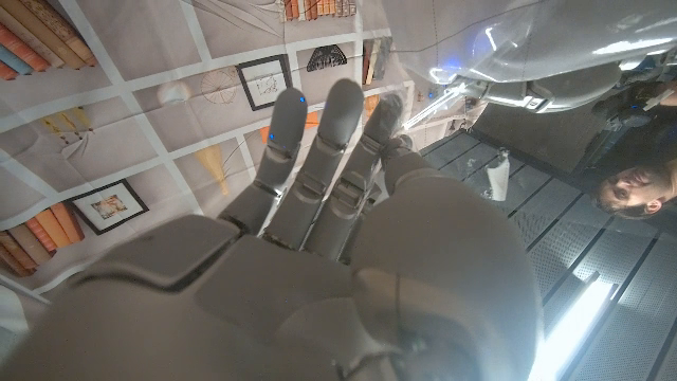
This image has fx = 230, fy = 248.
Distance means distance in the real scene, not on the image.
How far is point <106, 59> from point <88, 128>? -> ~12.3 cm
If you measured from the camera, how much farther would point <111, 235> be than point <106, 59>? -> By about 15.6 cm.
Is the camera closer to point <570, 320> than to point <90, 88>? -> no
